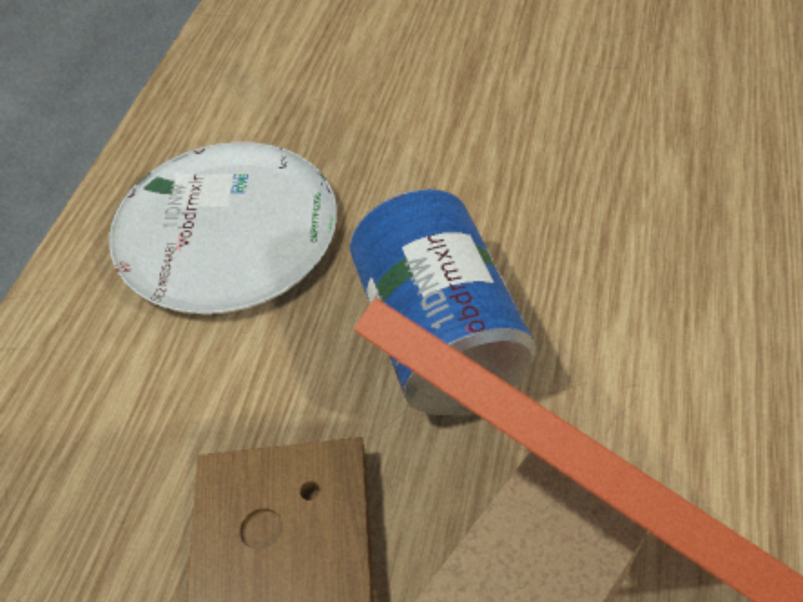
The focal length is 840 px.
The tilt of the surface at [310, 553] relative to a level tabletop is 0 deg.
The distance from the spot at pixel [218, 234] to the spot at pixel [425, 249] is 16.9 cm.
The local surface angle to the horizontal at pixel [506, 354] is 90 deg.
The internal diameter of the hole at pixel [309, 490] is 1.0 cm.
